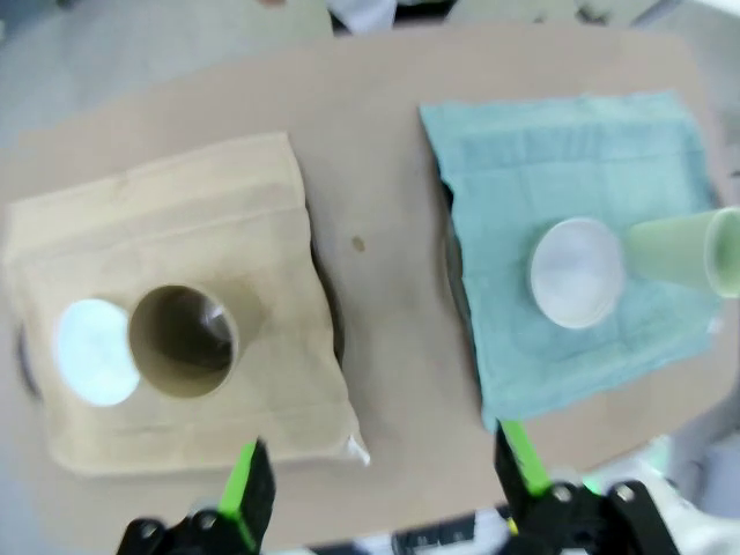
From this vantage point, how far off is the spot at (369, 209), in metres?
~0.433 meters.
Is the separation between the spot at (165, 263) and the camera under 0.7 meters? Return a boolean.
True
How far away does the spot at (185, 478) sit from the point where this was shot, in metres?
~0.444 meters.
